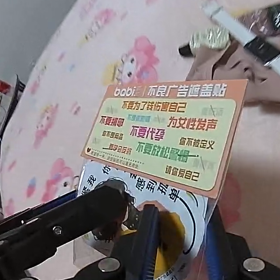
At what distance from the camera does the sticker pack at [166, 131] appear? It's about 13.4 centimetres away.
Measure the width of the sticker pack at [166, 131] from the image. Just about 5.0 centimetres.
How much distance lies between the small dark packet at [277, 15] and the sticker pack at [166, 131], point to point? Close to 20.4 centimetres.
